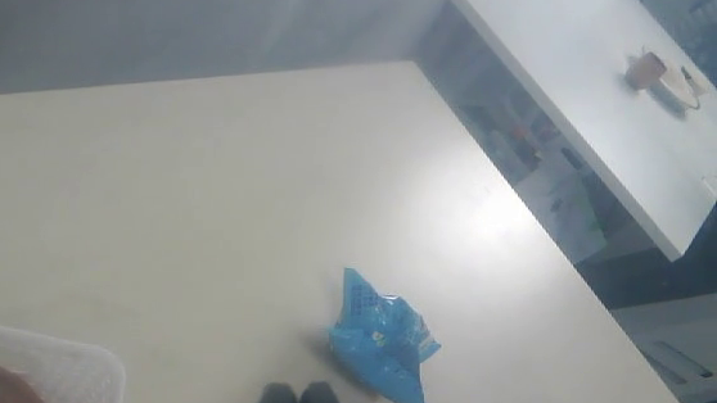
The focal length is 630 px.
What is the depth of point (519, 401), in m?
0.704
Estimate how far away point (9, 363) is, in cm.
37.1
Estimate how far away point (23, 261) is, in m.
0.477
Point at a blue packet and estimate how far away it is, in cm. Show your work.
Position in the image: (380, 339)
Endpoints: (362, 382), (408, 306)
Apparent size = sqrt((408 - 362)^2 + (382 - 306)^2) = 89 px
Real size ≈ 8.4 cm
Distance from the camera = focal length * real size / apparent size = 630 * 8.4 / 89 = 59.5 cm
